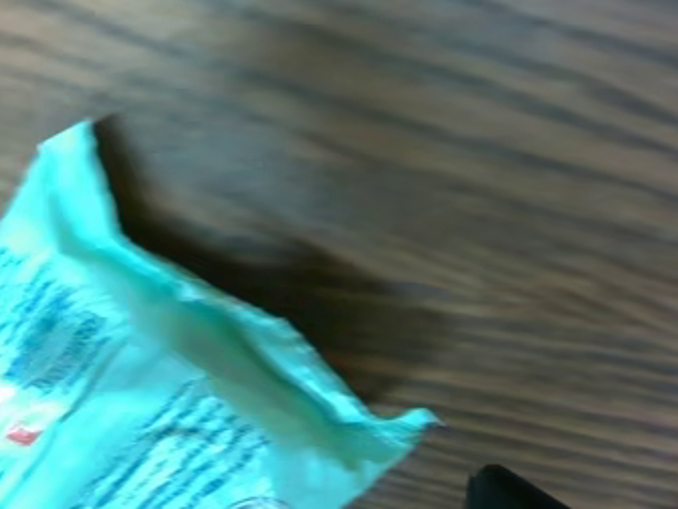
Camera-to-spot at pixel (168, 445) range (cm)? -> 10.6 centimeters
Less than 5 centimeters from the camera: is that where the spot at pixel (214, 400) is? -> nope
Tell me the distance from the viewpoint to the spot at pixel (527, 281). Report lengths in cm. -> 12.7 centimeters
So how far away from us is the spot at pixel (590, 328) in this picture (cm)? -> 13.0 centimeters
camera to the spot at pixel (392, 83) distance pls
Report lengths in cm. -> 11.6 centimeters
depth from camera for the spot at pixel (461, 463)
Report lengths in cm. -> 13.8 centimeters
Camera-to-spot at pixel (622, 87) range (cm)? -> 11.8 centimeters
